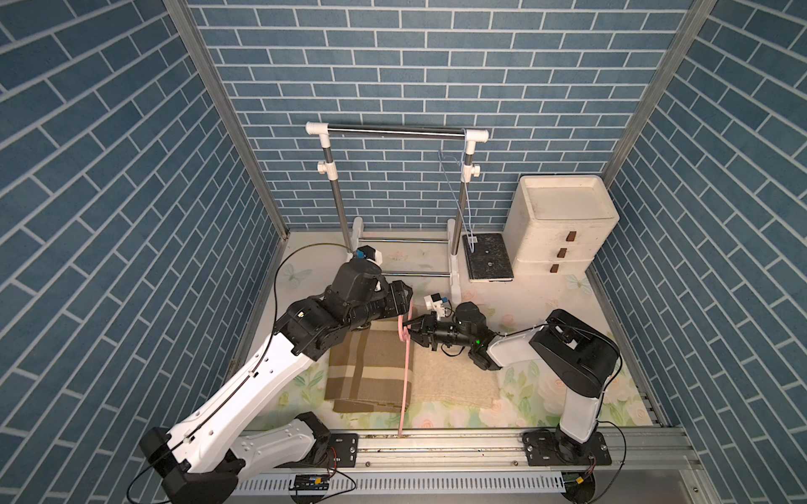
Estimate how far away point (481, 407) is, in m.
0.817
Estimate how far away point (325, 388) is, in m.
0.837
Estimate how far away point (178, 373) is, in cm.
71.7
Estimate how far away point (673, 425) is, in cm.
81.9
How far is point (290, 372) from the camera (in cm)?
43.4
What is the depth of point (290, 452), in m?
0.585
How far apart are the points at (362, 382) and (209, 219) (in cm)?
60.1
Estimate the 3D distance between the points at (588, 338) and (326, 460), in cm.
64.3
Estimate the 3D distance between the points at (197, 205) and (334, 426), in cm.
66.4
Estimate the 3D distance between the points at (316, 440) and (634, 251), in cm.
101.1
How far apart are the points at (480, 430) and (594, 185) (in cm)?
83.5
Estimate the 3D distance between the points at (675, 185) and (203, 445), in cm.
110.0
